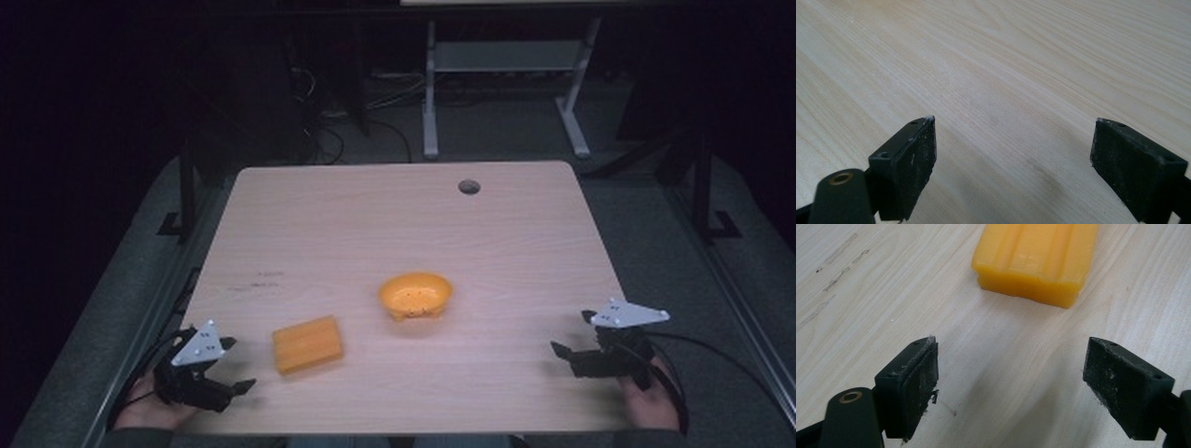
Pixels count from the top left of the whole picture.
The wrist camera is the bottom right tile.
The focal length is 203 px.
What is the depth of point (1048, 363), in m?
0.13
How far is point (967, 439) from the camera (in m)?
0.12
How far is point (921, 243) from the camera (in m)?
0.18
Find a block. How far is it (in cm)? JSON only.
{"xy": [1038, 259], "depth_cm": 12.1}
